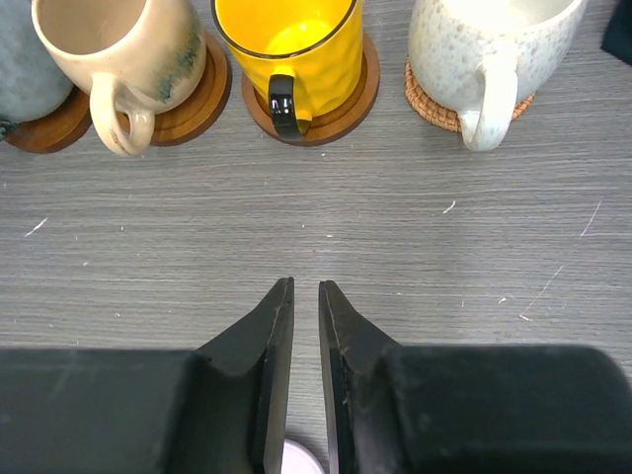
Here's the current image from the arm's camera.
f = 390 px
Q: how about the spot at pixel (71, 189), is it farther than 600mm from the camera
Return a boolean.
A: False
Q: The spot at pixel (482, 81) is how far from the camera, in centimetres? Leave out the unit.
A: 21.6
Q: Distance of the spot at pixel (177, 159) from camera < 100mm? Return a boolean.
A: False
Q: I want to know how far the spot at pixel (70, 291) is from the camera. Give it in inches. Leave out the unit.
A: 12.5
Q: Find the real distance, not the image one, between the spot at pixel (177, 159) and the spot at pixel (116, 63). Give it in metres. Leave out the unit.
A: 0.093
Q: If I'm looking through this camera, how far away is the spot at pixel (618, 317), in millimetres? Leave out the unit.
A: 247
